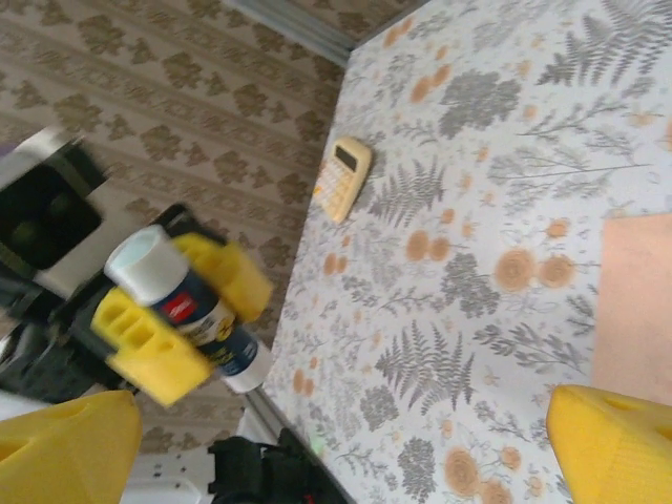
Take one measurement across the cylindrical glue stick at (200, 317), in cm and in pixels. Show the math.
Actual size ~ 8.9 cm
Opposite edges: (124, 241), (263, 380)
Size in the image = sqrt((263 - 124)**2 + (380 - 241)**2) = 197 px
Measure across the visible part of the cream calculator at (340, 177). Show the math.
Actual size ~ 12.8 cm
Opposite edges: (326, 211), (357, 140)
Size in the image = sqrt((357 - 326)**2 + (211 - 140)**2) = 77 px
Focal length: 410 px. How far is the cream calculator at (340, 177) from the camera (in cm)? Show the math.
Distance from the camera = focal length * actual size / size in the image = 410 * 12.8 / 77 = 68.2 cm
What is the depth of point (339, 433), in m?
0.555
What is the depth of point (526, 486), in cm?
32.4
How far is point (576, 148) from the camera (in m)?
0.357
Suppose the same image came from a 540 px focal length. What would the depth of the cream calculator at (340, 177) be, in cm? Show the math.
Distance from the camera = focal length * actual size / size in the image = 540 * 12.8 / 77 = 89.8 cm
